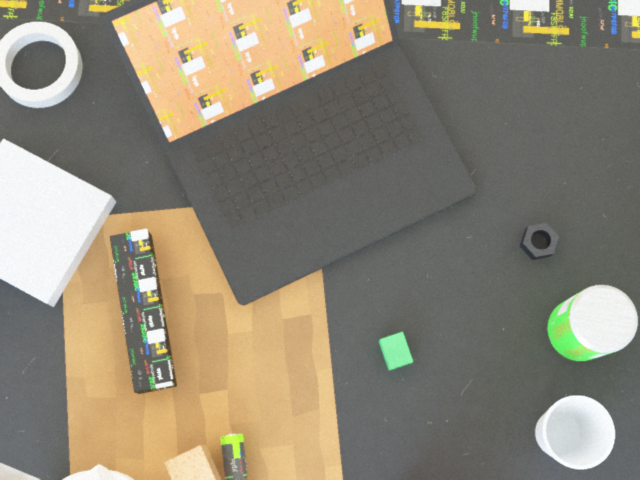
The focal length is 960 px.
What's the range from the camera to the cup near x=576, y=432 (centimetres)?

around 112.3 centimetres

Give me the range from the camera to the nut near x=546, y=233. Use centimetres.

around 116.2 centimetres

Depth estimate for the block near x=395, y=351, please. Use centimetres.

around 112.4 centimetres

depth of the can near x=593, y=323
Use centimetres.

around 104.4 centimetres

